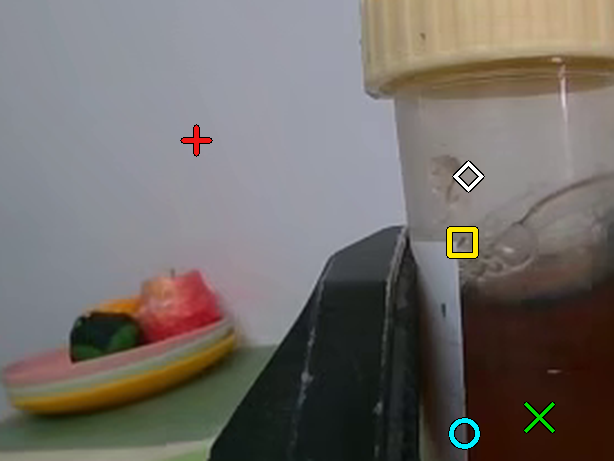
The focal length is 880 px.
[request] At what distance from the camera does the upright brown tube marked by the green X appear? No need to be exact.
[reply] 3 inches.
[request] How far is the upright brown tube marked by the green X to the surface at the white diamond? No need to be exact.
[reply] 1 inch.
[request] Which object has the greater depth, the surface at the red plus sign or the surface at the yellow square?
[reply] The surface at the red plus sign.
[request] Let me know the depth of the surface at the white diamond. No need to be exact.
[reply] 3 inches.
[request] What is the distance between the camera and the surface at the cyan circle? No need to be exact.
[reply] 3 inches.
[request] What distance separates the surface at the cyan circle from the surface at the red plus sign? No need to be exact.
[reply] 30 inches.
